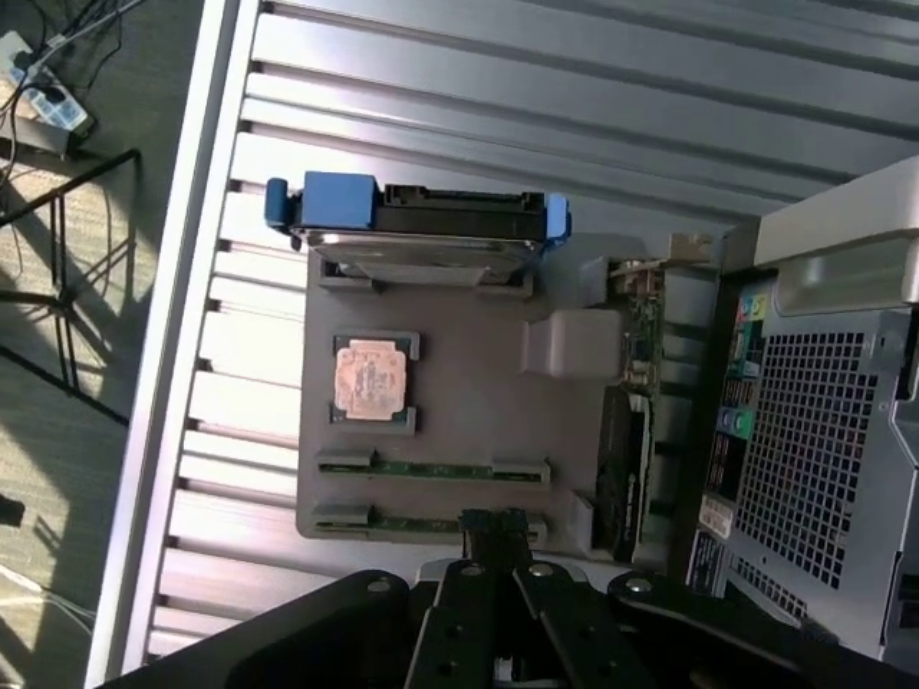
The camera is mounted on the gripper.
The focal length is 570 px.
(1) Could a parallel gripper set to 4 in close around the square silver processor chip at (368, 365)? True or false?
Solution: True
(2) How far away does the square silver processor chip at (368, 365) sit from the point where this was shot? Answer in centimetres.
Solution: 35.0 cm
